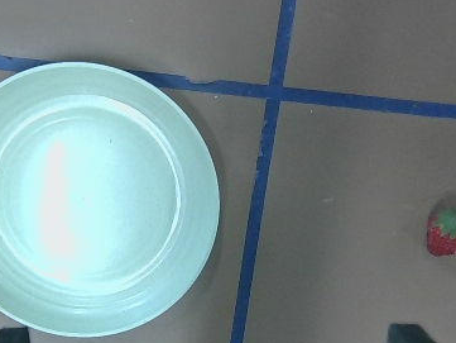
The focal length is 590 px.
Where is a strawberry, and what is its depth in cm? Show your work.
Position in the image: (451, 228)
Edges: (452, 209), (452, 253)
Size in pixels = 253 - 209 = 44 px
Real size ≈ 3.1 cm
Depth = focal length * real size / size in pixels = 590 * 3.1 / 44 = 41.6 cm
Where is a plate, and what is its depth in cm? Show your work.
Position in the image: (81, 194)
Edges: (78, 62), (78, 336)
Size in pixels = 336 - 62 = 274 px
Real size ≈ 19.7 cm
Depth = focal length * real size / size in pixels = 590 * 19.7 / 274 = 42.4 cm
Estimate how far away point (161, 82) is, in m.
0.417
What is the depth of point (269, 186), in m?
0.434
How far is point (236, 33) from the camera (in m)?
0.408
